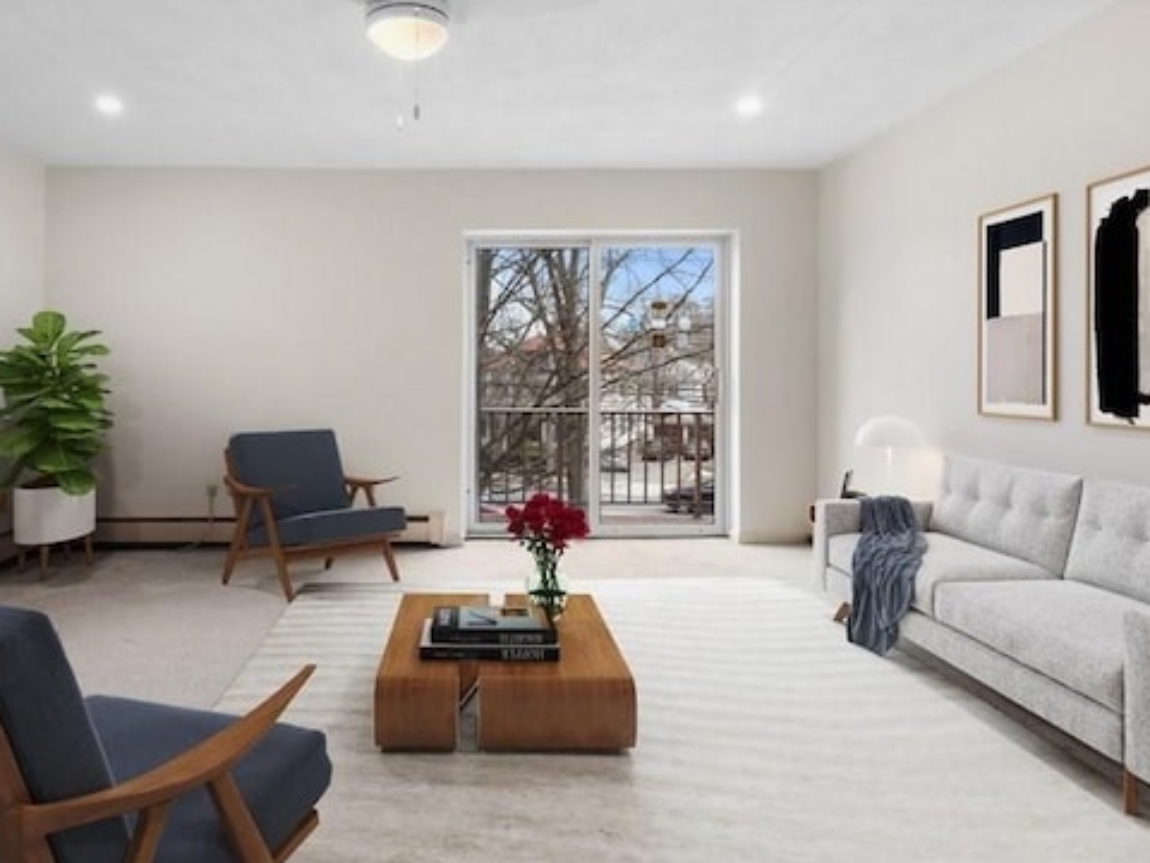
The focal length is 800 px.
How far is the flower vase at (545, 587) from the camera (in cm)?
286.3
